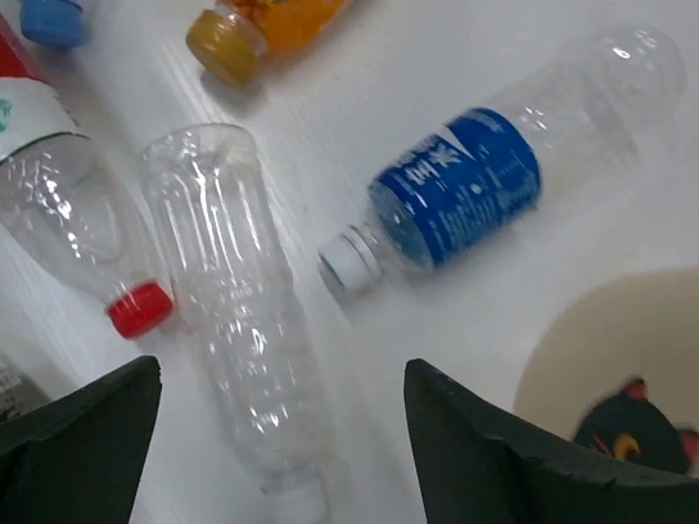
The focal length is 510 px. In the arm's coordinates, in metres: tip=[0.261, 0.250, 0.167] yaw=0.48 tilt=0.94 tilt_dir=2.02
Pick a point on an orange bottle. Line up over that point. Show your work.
Orange bottle: pixel (234, 32)
Spot straight below the gripper: (281, 355)
Error right in the picture ≈ -0.026 m
Error up in the picture ≈ 0.173 m
Picture right, in the arm's axes = (cos(yaw), sin(yaw)) = (cos(0.48), sin(0.48)) = (0.887, 0.462)
Picture up, in the arm's axes = (-sin(yaw), cos(yaw)) = (-0.462, 0.887)
Move = error right × picture right + error up × picture up = -0.026 × (0.887, 0.462) + 0.173 × (-0.462, 0.887) = (-0.103, 0.141) m
New position = tip + move = (0.261, 0.250) + (-0.103, 0.141) = (0.158, 0.391) m
Distance to move = √((-0.103)² + 0.141²) = 0.175 m
Lined up to begin with (within 0.02 m)? 0.175 ≥ 0.02, so no
